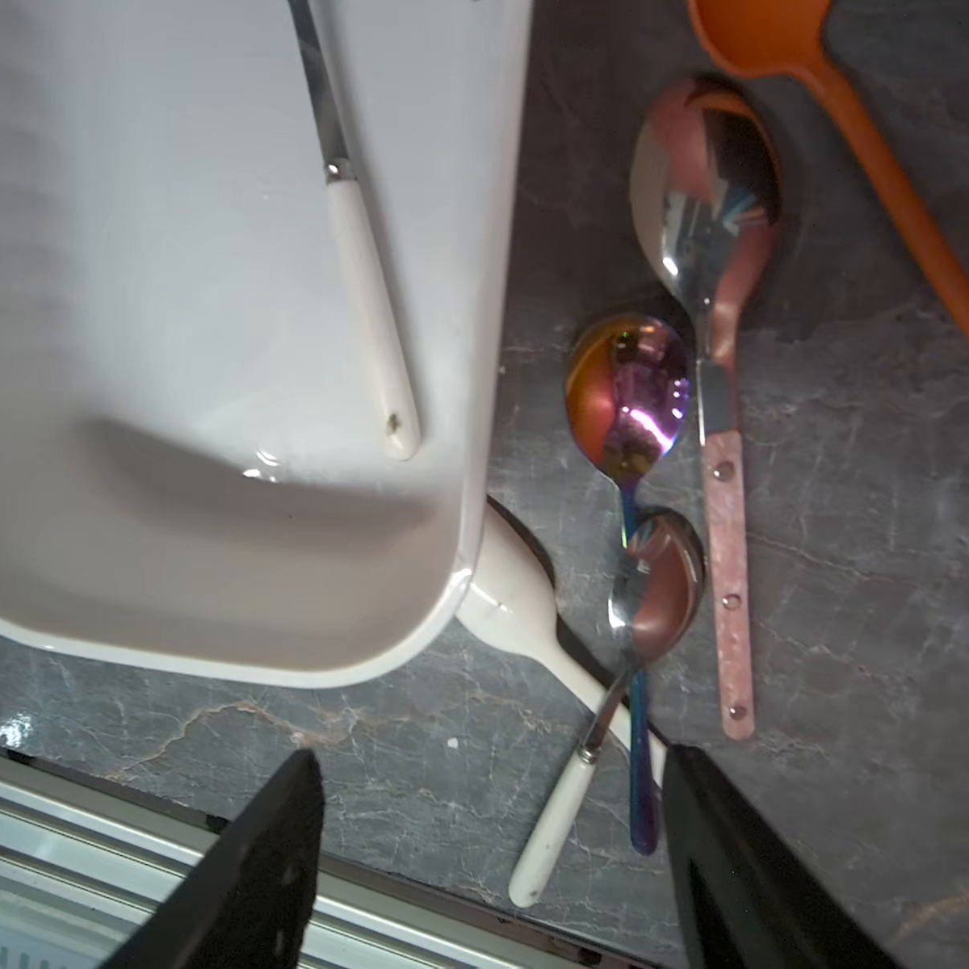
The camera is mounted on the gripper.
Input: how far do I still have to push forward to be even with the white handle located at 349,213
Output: 11 cm more.
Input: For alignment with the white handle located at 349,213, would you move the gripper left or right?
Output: From what I can see, left.
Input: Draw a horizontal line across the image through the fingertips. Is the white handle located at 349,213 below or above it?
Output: The white handle located at 349,213 appears above the fingertips in the image.
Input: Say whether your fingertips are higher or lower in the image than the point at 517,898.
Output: The fingertips are higher in the image.
